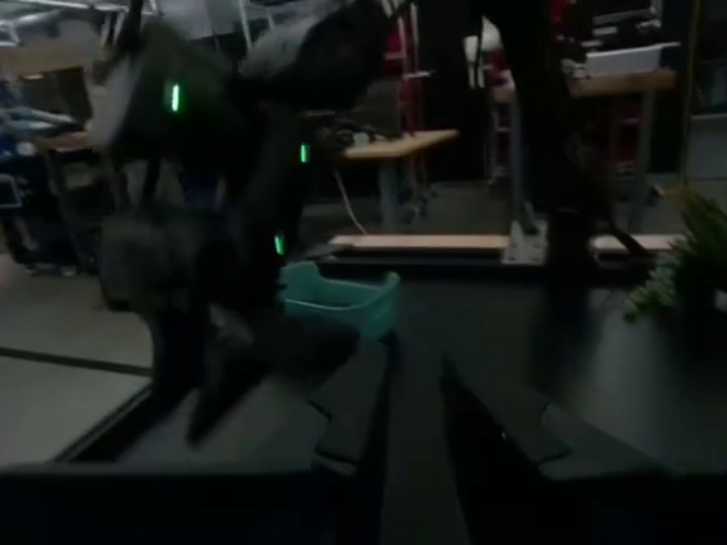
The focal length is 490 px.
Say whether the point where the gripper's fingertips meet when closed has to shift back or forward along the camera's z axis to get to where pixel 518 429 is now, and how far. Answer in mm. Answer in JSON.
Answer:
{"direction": "back", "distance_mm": 43}

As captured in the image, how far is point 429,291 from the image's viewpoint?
2.043ft

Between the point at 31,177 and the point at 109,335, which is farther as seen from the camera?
the point at 31,177

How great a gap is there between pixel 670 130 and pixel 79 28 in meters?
5.130

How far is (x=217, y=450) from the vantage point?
39.2cm

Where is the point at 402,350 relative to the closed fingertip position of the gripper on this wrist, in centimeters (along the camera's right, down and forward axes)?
(3.0, 6.0, 39.1)

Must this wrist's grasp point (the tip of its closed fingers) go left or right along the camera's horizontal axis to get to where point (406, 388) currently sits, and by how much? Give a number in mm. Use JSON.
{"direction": "right", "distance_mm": 29}

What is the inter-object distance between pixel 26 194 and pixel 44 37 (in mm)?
2186

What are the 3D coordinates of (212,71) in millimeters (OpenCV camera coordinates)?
(-82, -109, 266)

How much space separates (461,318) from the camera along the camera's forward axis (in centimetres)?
54.8

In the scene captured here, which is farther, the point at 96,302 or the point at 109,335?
the point at 96,302

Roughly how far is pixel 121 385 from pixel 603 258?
205.4cm

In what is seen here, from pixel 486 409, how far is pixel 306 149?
25.5cm

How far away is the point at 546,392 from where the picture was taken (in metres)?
0.408

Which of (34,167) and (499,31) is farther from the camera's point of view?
(34,167)

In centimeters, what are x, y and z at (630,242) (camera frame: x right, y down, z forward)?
(33.7, -3.7, 61.5)

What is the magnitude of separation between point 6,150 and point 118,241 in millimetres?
3956

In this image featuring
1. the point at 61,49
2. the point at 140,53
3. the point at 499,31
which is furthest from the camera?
the point at 61,49

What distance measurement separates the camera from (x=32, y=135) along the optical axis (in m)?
3.246

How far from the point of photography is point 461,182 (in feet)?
11.712

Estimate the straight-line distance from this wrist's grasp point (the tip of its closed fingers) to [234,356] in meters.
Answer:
0.193

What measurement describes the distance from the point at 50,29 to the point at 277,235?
18.531 feet

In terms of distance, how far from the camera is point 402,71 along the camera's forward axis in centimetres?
326.3

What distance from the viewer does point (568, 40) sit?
112.68 inches

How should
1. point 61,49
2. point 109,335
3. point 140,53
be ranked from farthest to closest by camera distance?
point 61,49, point 109,335, point 140,53

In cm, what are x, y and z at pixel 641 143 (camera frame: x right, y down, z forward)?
(138.6, -64.5, 243.7)

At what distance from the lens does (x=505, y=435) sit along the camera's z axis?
0.214 feet
